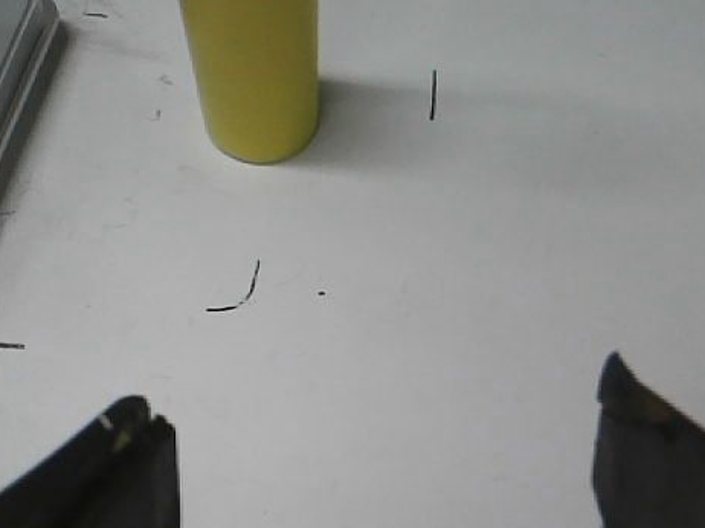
Q1. Check if the spot at (92, 472) is closer to camera than the spot at (423, 276).
A1. Yes.

Q2. What is the distance between the camera and the spot at (498, 408), in cm?
A2. 35.2cm, roughly.

Q3. closest to cam between the spot at (701, 515) and the spot at (87, 260)?
A3. The nearer one is the spot at (701, 515).

Q4. At what distance from the camera does the spot at (521, 304) appear, in cm?
A4. 37.8cm from the camera.

Q5. does the spot at (537, 373) sit further than 20cm away from the lens
A5. Yes.

Q6. Give the 3D distance separating the spot at (87, 260) and the spot at (521, 304). (in cm)
A6. ~21.8cm

